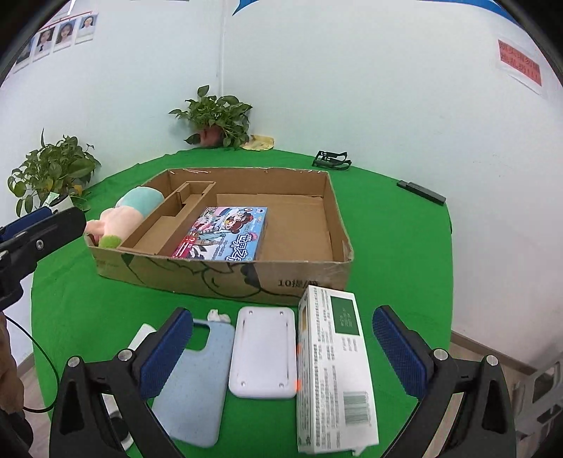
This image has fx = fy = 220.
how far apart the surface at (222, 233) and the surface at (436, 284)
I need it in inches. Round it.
16 in.
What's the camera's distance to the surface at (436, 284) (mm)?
332 mm.
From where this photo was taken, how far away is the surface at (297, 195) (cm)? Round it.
58 cm.
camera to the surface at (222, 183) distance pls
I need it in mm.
569 mm.
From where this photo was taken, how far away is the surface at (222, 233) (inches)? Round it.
14 in.
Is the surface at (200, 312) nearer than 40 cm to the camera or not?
Yes.
